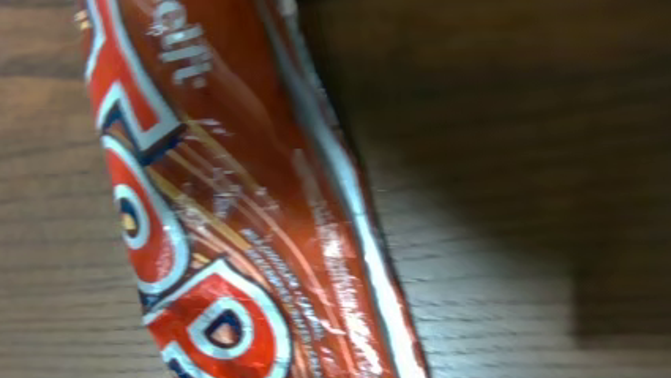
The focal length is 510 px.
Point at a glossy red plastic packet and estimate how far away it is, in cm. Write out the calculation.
Location: (277, 325)
Opposite edges: (141, 296), (369, 219)
Size in pixels = √((369 − 141)² + (296 − 219)²) = 241 px
True size ≈ 4.9 cm
Distance from the camera = focal length × true size ÷ size in pixels = 510 × 4.9 ÷ 241 = 10.4 cm
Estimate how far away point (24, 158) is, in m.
0.125
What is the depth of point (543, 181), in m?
0.102
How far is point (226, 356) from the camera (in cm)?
10.5
